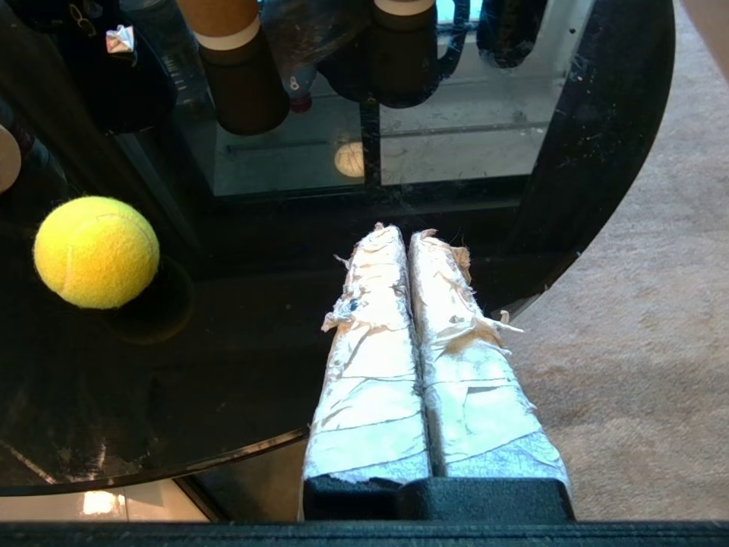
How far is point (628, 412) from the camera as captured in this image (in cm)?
69.3

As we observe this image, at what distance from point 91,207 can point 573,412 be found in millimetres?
658

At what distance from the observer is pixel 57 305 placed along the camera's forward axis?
1.055ft

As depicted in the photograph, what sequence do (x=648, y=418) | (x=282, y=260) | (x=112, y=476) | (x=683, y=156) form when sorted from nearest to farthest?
1. (x=112, y=476)
2. (x=282, y=260)
3. (x=648, y=418)
4. (x=683, y=156)

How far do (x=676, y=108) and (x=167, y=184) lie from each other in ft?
3.264

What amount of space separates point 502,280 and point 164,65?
33.8 centimetres

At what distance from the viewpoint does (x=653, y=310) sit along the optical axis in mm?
762

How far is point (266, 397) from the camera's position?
28.8 cm

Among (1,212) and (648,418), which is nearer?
(1,212)

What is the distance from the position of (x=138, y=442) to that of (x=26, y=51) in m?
0.380

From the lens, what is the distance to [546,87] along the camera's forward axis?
1.288ft

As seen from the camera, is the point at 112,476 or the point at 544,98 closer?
the point at 112,476

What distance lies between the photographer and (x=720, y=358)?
722mm

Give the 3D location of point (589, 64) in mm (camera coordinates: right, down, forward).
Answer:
(183, -170, 401)

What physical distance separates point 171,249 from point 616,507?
639 millimetres

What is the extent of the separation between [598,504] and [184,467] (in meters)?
0.583

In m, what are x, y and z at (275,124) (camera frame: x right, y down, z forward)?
(-0.071, -0.117, 0.388)

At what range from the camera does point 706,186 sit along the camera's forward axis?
0.863 m

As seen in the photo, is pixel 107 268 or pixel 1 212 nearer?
pixel 107 268

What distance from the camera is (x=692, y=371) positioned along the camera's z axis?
2.347 ft

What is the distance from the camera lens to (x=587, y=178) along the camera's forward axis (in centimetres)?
35.0

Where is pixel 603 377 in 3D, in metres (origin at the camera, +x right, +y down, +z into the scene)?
(0.348, 0.153, 0.717)

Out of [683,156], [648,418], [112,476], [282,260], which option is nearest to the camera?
[112,476]
